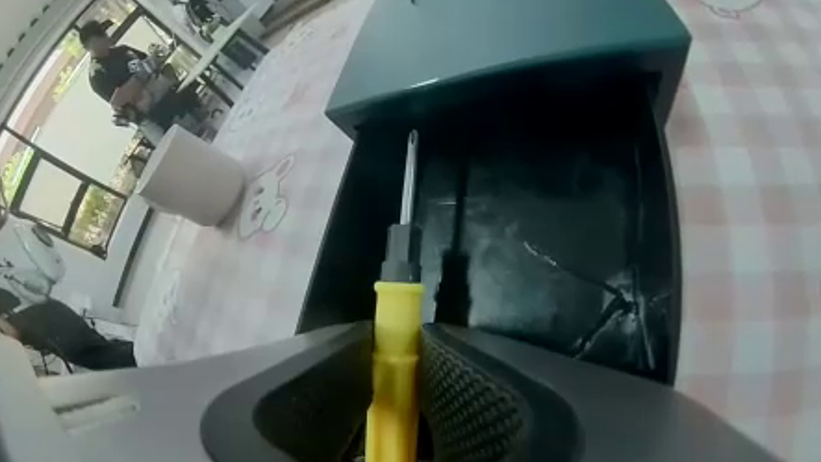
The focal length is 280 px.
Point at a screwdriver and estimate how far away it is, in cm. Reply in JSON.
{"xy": [393, 420], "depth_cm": 9.3}
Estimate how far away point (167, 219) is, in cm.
310.5
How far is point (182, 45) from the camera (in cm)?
399.5
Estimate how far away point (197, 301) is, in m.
0.250
